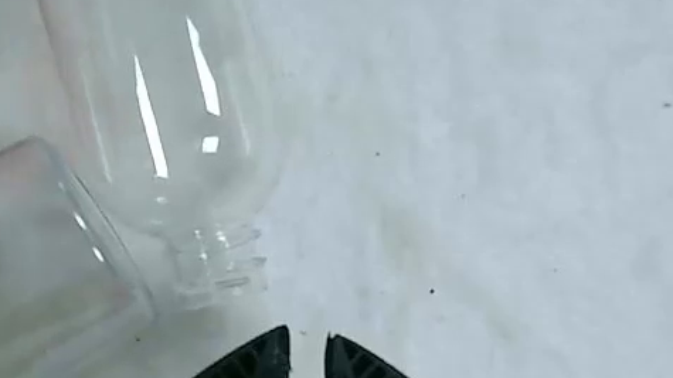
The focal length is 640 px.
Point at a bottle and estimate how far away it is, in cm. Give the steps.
Position in the image: (159, 64)
Endpoints: (76, 134), (265, 92)
Size in pixels = √((265 - 76)² + (134 - 92)²) = 194 px
True size ≈ 4.9 cm
Depth = focal length × true size / size in pixels = 640 × 4.9 / 194 = 16.2 cm
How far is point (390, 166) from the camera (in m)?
0.171
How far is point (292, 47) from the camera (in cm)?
17.0
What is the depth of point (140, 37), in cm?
16.2
